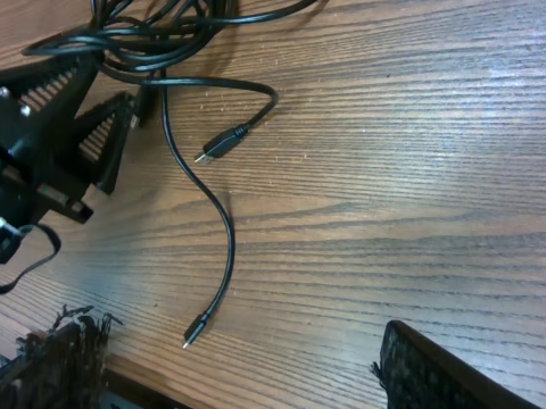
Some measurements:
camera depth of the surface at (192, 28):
260 mm.
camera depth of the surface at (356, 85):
238 mm.
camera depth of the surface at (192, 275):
321 mm.
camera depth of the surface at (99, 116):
269 mm.
